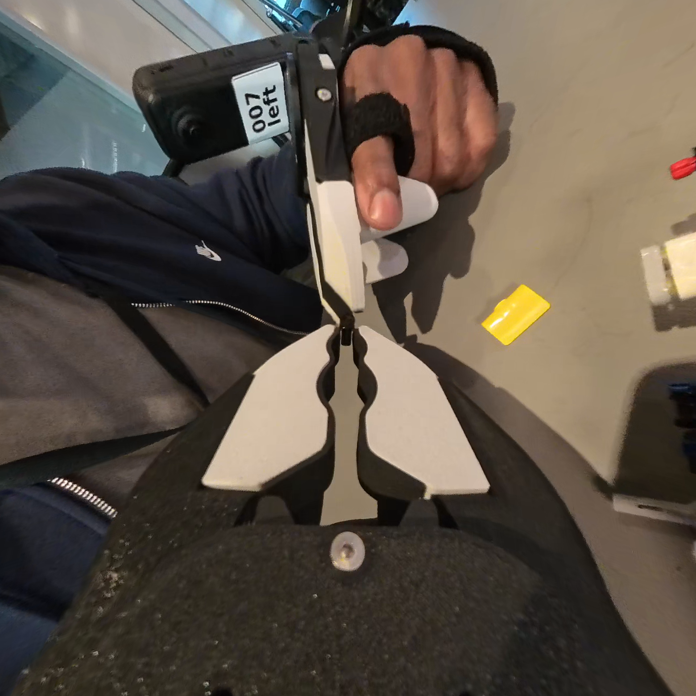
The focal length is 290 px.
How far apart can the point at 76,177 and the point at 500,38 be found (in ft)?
1.205

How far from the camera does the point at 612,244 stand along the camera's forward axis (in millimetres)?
114

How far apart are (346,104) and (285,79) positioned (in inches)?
2.49

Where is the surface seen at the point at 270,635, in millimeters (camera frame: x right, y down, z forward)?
(-11, 40, 41)

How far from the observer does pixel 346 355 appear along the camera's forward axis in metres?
0.239

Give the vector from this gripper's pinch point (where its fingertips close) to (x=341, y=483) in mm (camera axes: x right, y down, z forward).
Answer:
(-4, 97, 47)

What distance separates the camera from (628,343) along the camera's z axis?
0.327 feet

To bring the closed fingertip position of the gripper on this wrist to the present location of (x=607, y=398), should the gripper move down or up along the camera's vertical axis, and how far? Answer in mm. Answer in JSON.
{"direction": "down", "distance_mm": 26}

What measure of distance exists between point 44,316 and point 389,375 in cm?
24.3

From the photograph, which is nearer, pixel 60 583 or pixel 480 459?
pixel 480 459

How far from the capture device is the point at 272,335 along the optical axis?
0.943 feet

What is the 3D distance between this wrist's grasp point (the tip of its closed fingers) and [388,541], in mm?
103

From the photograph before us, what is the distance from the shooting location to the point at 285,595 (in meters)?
0.045

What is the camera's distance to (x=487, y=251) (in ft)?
0.529

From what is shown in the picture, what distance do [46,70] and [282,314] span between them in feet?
9.721

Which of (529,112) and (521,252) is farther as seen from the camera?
(529,112)

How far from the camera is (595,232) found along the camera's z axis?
120mm

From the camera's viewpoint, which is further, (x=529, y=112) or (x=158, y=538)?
(x=529, y=112)

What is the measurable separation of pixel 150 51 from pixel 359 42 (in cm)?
302.5

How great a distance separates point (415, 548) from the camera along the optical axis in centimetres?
5.0

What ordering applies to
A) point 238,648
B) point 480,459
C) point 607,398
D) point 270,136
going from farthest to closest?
point 270,136 → point 607,398 → point 480,459 → point 238,648

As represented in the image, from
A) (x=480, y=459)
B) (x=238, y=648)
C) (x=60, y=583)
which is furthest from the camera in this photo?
(x=60, y=583)

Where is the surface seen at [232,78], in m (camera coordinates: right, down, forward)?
(-0.063, -0.147, 0.159)

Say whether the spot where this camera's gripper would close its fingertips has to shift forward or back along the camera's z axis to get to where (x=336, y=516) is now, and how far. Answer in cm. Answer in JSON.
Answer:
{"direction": "forward", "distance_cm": 3.9}

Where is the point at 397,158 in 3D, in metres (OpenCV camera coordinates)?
(0.024, -0.091, 0.141)

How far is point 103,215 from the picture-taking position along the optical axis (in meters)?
0.250

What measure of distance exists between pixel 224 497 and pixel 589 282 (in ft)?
0.474
